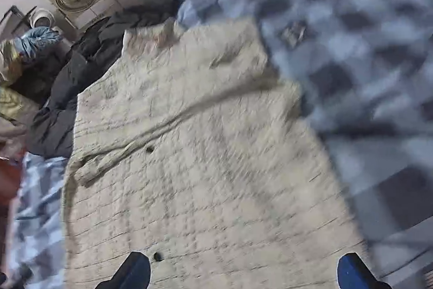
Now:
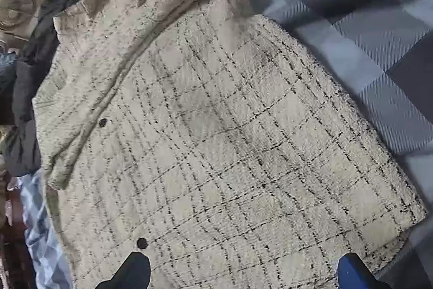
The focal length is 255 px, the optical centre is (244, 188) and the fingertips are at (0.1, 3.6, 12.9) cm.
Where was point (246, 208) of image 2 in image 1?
[256, 252]
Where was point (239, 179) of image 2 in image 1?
[258, 231]
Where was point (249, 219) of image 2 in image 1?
[256, 260]
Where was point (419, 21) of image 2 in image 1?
[406, 155]
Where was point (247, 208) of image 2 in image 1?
[256, 252]
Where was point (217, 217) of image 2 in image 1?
[232, 253]
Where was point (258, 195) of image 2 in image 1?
[267, 245]
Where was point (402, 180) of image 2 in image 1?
[365, 256]
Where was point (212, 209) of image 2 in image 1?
[230, 246]
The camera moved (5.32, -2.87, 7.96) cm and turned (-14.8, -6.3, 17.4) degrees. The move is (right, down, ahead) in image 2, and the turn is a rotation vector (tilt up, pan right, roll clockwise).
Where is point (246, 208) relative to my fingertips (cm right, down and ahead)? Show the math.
Same point in image 1: (256, 252)
Lens distortion: small
Without the rotation = (256, 252) rotated by (14.8, 6.3, -17.4) degrees = (292, 176)
Shift in x = 292 - 246 = 46 px
Pixels from centre = 292 - 244 = 48 px
Depth = (focal length * move right - pixels from centre * move ahead) / shift = (255 * 5.32 - 48 * 7.96) / 46 = (1356.6 - 382.08) / 46 = 974.52 / 46 = 21.2 cm
Right of the camera = (x - centre x) * depth / focal length = (246 - 244) * 21.2 / 255 = 0.2 cm
Down from the camera = (y - centre y) * depth / focal length = (208 - 188) * 21.2 / 255 = 1.7 cm
Offset = (right, down, depth) - fingertips = (0.2, 1.7, 21.2) - (0.1, 3.6, 12.9) = (0.1, -1.9, 8.3) cm
If I closed now, would that point be between the fingertips? no
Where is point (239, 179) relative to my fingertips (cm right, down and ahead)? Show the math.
Same point in image 1: (258, 231)
Lens distortion: small
Without the rotation = (258, 231) rotated by (14.8, 6.3, -17.4) degrees = (288, 155)
Shift in x = 288 - 239 = 49 px
Pixels from centre = 288 - 244 = 44 px
Depth = (focal length * move right - pixels from centre * move ahead) / shift = (255 * 5.32 - 44 * 7.96) / 49 = (1356.6 - 350.24) / 49 = 1006.36 / 49 = 20.5 cm
Right of the camera = (x - centre x) * depth / focal length = (239 - 244) * 20.5 / 255 = -0.4 cm
Down from the camera = (y - centre y) * depth / focal length = (179 - 188) * 20.5 / 255 = -0.7 cm
Offset = (right, down, depth) - fingertips = (-0.4, -0.7, 20.5) - (0.1, 3.6, 12.9) = (-0.5, -4.3, 7.6) cm
If I closed now, would that point be between the fingertips? no
